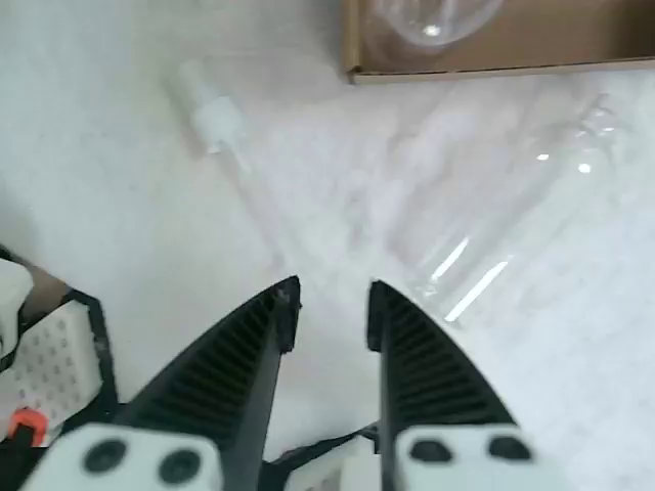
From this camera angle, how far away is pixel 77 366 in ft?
0.797

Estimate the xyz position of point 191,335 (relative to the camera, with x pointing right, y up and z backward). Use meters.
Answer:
(-0.077, -0.048, -0.248)

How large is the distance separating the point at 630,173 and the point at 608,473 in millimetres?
160

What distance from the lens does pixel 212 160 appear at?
227 mm

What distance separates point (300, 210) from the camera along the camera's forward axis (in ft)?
0.753

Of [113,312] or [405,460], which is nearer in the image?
[405,460]

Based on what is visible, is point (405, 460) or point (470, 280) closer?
point (405, 460)

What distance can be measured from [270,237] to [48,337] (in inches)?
5.03

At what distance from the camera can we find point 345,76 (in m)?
0.216

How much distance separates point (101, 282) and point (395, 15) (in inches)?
7.80

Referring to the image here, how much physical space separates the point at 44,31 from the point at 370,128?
0.163 m

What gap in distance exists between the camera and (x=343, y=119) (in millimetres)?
219

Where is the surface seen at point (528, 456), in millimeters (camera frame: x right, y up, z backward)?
(31, -34, -75)

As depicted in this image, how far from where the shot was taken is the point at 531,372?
0.240 metres

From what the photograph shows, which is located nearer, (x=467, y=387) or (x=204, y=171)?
(x=467, y=387)

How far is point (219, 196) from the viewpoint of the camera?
0.231m

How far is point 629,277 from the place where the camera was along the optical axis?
8.90 inches
